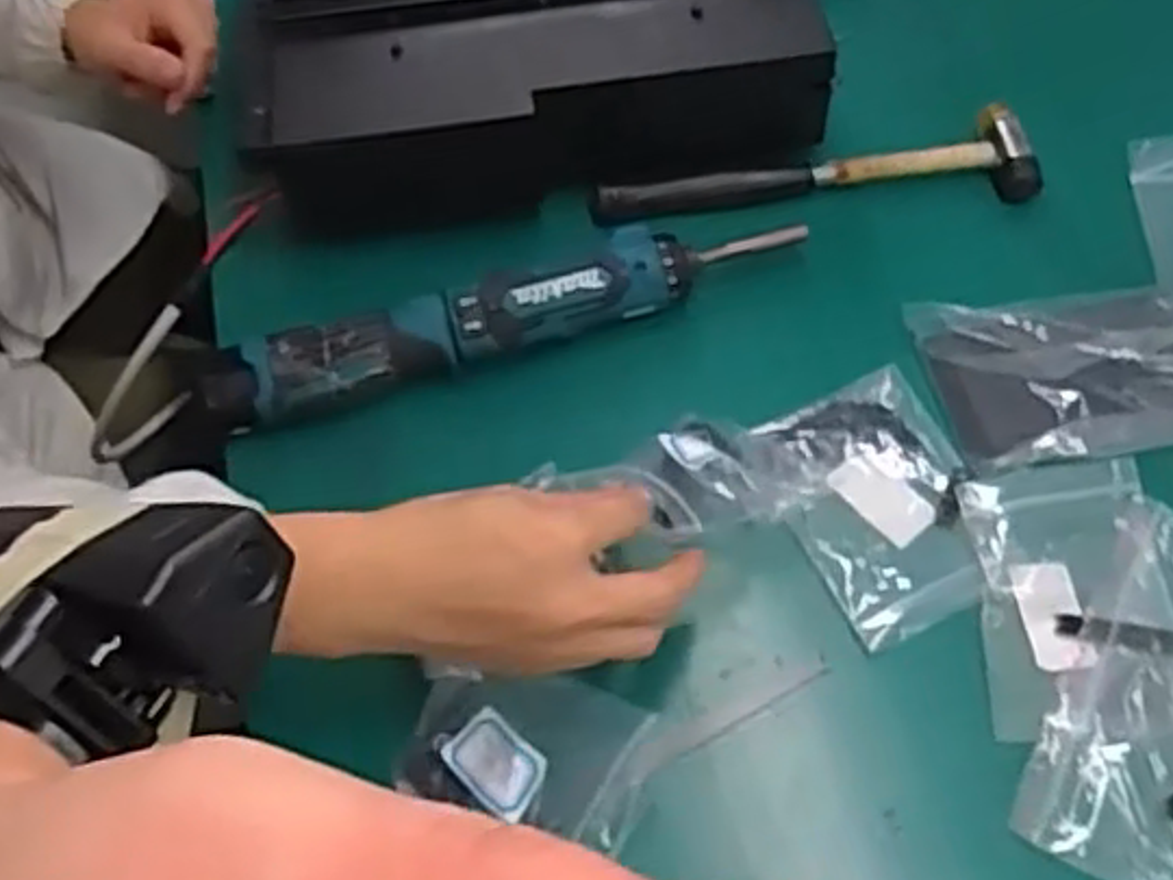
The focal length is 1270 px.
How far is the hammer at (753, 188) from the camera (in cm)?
74.1
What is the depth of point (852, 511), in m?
0.615
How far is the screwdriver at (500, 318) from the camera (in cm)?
67.8
